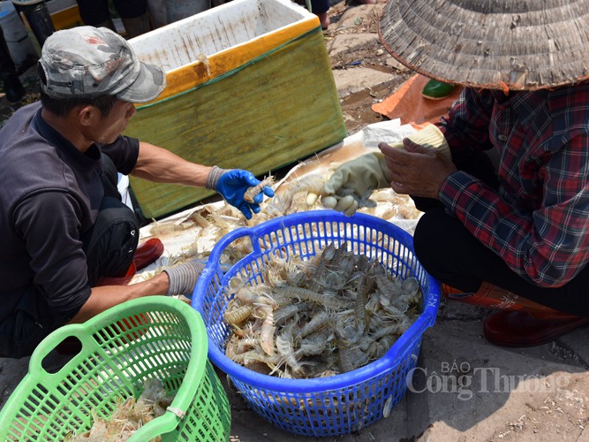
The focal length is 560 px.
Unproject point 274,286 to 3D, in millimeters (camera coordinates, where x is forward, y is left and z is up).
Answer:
(2655, 96, -311)

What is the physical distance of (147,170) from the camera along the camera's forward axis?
305cm

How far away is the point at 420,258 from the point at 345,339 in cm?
46

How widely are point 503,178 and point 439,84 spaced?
2013 millimetres

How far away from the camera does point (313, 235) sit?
2.89 metres

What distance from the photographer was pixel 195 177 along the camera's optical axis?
303 centimetres

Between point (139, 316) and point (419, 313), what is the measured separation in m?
1.19

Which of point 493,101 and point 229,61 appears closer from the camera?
point 493,101

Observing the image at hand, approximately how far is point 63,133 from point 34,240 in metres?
0.44

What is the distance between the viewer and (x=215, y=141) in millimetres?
3646

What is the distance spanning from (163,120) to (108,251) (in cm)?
113

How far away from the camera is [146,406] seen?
7.40 ft

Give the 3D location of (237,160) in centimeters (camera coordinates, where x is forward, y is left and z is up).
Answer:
(375, 38, 40)

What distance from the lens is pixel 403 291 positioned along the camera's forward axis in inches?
98.6

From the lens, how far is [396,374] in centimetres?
212

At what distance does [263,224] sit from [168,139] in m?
1.14

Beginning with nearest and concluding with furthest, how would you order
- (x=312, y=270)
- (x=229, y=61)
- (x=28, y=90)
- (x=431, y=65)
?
(x=431, y=65) < (x=312, y=270) < (x=229, y=61) < (x=28, y=90)

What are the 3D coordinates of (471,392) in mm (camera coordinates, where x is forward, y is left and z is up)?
(2289, -715, -692)

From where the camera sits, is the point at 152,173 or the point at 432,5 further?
the point at 152,173

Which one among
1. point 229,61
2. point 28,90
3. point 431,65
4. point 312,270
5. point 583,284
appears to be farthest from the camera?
point 28,90

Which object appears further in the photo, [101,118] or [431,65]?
[101,118]

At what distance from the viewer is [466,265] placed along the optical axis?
2.20 m

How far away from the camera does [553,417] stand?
2.17m
